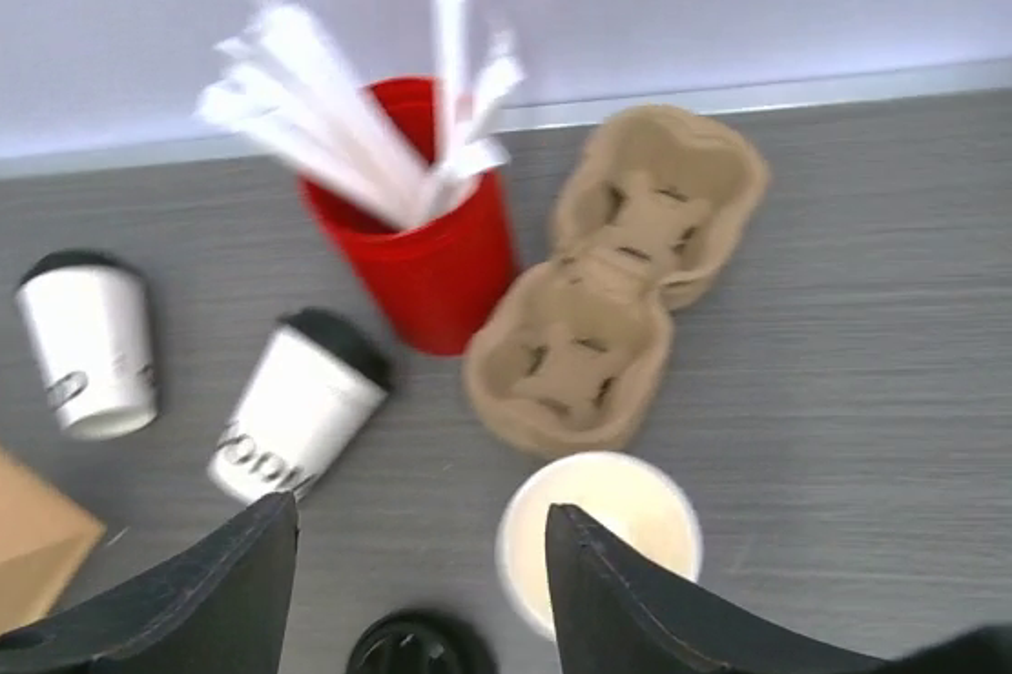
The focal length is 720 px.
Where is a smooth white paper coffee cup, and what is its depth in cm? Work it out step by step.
Position in the image: (82, 301)
Edges: (67, 252), (125, 433)
Apparent size = √((125 - 67)² + (433 - 252)²) = 190 px
Real size ≈ 14.3 cm
Distance from the camera = focal length · real size / apparent size = 720 · 14.3 / 190 = 54.2 cm
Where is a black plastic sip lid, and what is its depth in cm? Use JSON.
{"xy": [422, 673], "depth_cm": 40.4}
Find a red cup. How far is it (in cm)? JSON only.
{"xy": [438, 274], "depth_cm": 40.3}
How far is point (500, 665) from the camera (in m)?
0.438
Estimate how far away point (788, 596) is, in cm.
41.2
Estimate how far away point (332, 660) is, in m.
0.463
